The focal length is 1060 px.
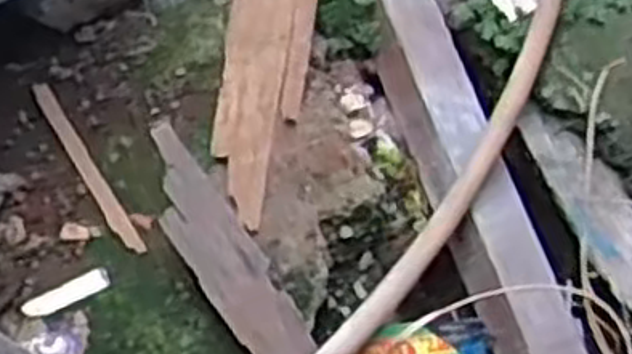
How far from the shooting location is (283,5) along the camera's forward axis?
0.796 metres

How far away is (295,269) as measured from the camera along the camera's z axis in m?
0.734

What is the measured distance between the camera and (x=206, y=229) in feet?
2.359

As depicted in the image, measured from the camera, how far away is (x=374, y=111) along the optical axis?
2.774 ft

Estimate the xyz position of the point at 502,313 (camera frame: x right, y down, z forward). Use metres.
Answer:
(0.133, 0.097, 0.756)

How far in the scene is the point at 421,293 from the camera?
0.836 m

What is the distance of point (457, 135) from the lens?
2.634ft

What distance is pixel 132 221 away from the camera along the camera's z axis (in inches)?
29.59

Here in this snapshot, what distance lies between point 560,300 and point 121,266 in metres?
0.315

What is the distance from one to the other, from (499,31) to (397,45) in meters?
0.084

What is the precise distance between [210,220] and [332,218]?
85 mm

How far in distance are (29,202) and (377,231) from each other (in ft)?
0.809

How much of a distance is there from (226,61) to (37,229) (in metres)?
0.181

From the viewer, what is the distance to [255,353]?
27.97 inches

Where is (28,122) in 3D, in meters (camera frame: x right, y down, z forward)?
(-0.210, -0.040, 0.787)

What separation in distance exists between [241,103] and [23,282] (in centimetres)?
19.5

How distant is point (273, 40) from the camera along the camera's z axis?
79.1 cm

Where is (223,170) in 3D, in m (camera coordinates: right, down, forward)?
(-0.065, -0.005, 0.753)
